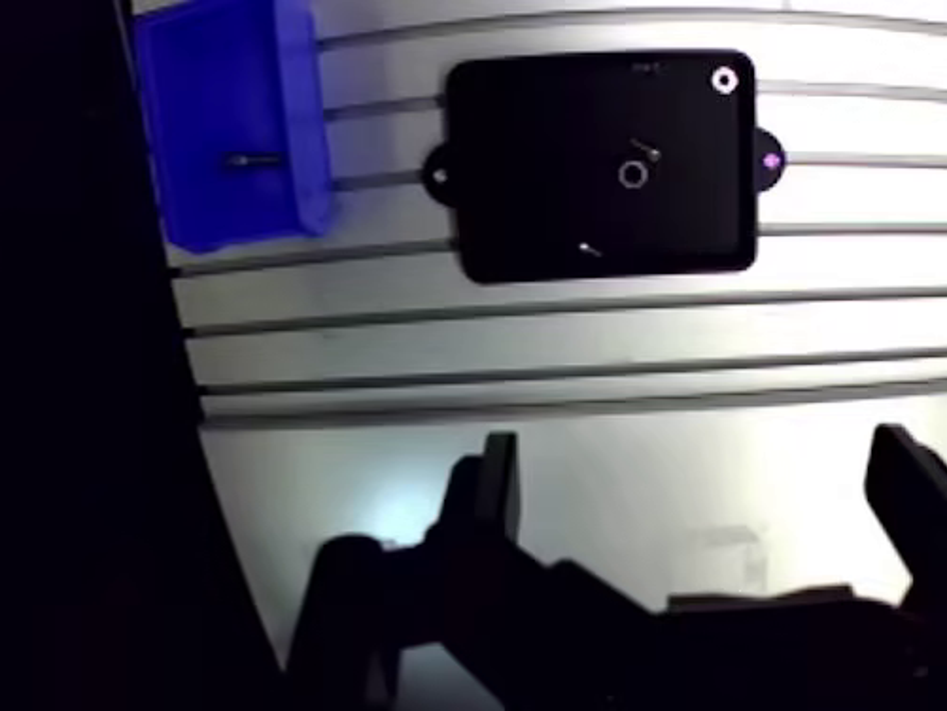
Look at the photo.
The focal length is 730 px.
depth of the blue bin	0.448 m
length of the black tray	0.241 m
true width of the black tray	0.151 m
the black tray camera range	0.462 m
